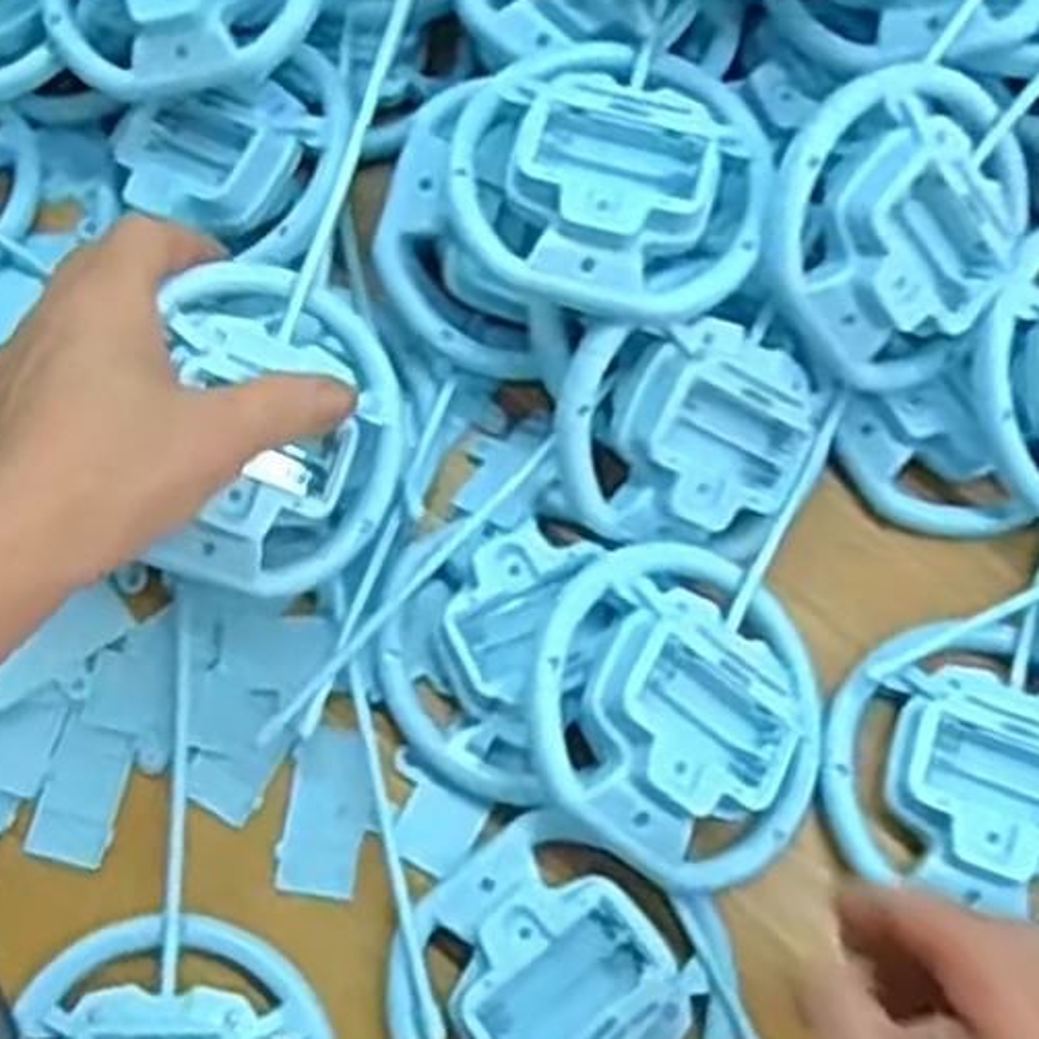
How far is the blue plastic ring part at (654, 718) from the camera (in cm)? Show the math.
Edges: (676, 543), (676, 894)
True span ≈ 10.9 cm
Apparent span = 894 - 543 = 351 px
Focal length ≈ 1520 px
Depth = focal length · true span / apparent span = 1520 · 10.9 / 351 = 47.2 cm
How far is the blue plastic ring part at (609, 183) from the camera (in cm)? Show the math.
Edges: (446, 179), (771, 179)
True span ≈ 10.4 cm
Apparent span = 771 - 446 = 325 px
Depth = focal length · true span / apparent span = 1520 · 10.4 / 325 = 48.6 cm
